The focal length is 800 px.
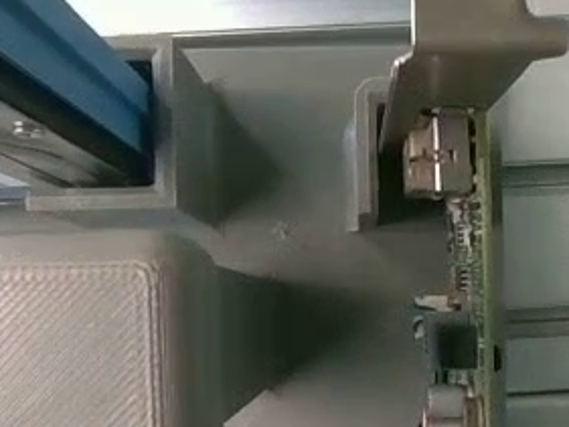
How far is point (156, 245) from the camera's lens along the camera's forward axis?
0.260ft

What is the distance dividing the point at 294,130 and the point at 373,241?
3.7cm

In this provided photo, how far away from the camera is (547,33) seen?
3.78 inches

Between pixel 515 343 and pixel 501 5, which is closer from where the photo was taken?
pixel 501 5

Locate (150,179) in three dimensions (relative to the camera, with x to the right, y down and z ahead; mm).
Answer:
(-29, -7, 187)

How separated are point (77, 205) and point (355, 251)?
7.3 centimetres

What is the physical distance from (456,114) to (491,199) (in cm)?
1.6

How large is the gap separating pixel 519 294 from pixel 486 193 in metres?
0.091

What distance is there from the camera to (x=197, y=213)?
0.653ft

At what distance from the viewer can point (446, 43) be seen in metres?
0.097

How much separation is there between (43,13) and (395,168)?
0.085 meters

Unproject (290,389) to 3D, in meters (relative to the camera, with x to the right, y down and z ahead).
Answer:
(0.002, 0.048, 0.214)

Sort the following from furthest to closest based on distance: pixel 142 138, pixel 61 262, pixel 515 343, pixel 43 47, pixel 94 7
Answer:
pixel 94 7, pixel 515 343, pixel 142 138, pixel 43 47, pixel 61 262

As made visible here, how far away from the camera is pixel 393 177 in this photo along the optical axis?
18.8 cm

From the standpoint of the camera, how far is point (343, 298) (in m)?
0.216

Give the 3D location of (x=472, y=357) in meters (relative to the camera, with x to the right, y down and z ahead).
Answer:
(0.033, 0.025, 0.135)

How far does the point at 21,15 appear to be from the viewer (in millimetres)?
124

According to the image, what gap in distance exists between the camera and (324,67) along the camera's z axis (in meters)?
0.226

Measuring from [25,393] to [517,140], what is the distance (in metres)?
0.172

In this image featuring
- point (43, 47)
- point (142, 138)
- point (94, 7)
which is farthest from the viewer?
point (94, 7)

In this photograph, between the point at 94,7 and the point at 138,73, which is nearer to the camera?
the point at 138,73

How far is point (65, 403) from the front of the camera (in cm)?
7.7

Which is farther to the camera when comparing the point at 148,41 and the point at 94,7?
the point at 94,7
